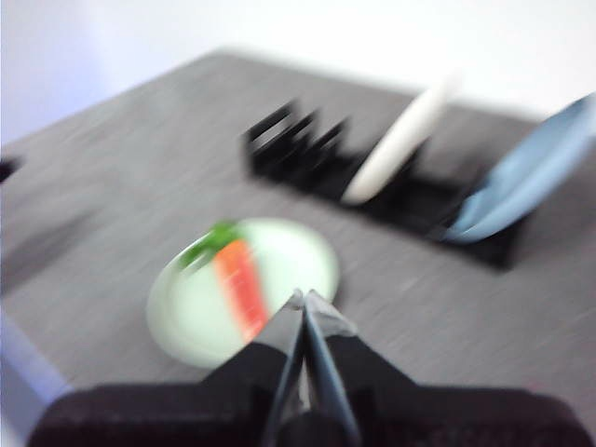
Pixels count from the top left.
How far is the green plate at pixel (290, 256) from me, looking through this camera? Tell me briefly.
=> Approximately 52.7 cm.
From the camera's point of view, is the point at (166, 33) or the carrot at pixel (240, 278) farther away? Tell me briefly.
=> The point at (166, 33) is further.
Could you estimate how far the point at (190, 305) is from the camera? Tell me briefly.
=> The depth is 48.2 cm.
Guess how far the point at (58, 340) is from the lens. Tell me briefly.
=> Looks like 45.5 cm.
